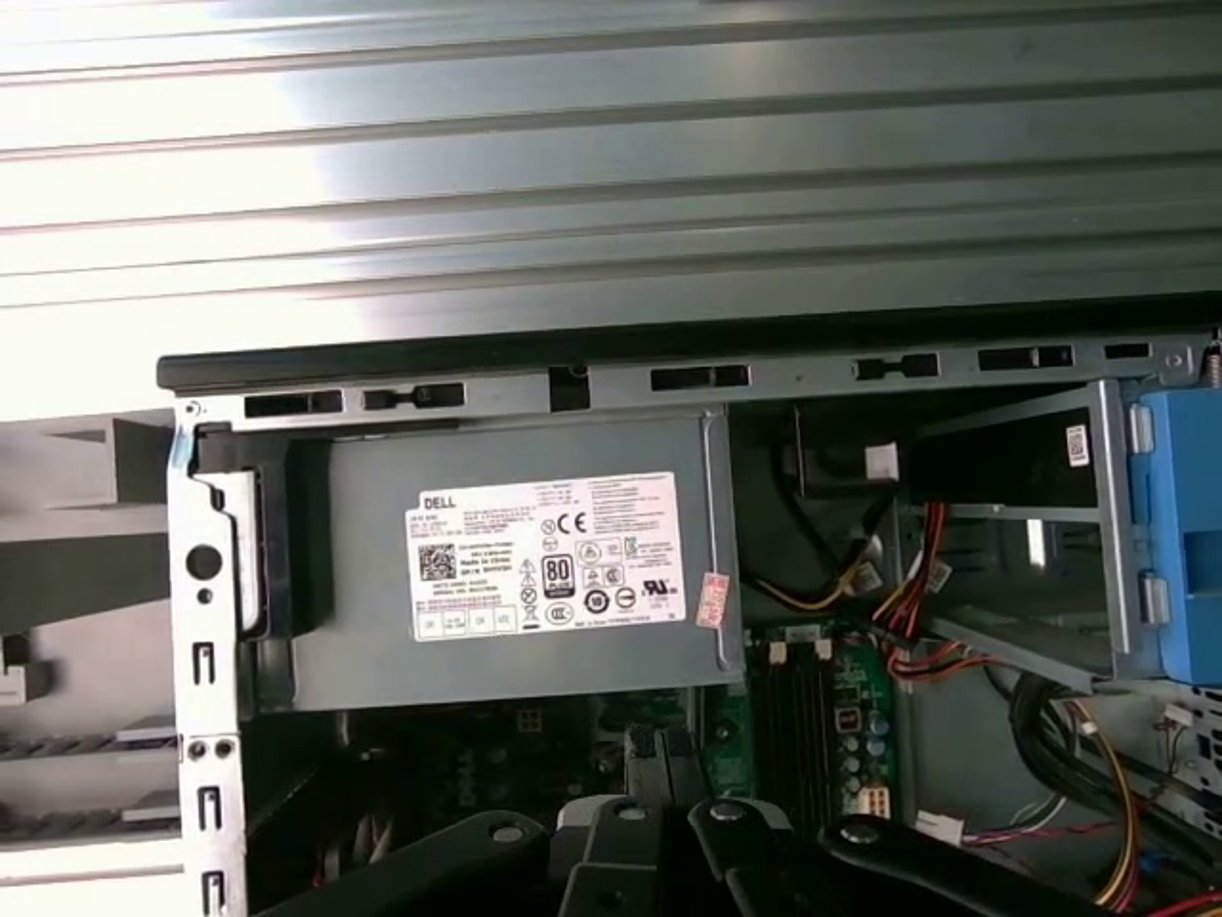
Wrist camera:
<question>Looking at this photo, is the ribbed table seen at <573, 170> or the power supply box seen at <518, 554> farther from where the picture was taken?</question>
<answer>ribbed table</answer>
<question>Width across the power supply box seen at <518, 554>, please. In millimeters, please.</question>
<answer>76</answer>
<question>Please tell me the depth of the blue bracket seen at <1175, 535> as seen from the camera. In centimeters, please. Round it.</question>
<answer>21</answer>
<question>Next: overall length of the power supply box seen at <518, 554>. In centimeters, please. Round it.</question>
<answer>11</answer>
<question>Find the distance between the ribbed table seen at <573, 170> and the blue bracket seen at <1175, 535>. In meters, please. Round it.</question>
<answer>0.30</answer>
